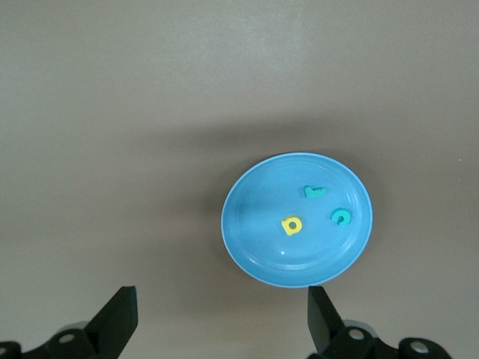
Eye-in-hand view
I need the width of the blue plate at (296, 216).
1: 19.6 cm
2: 33.4 cm

1

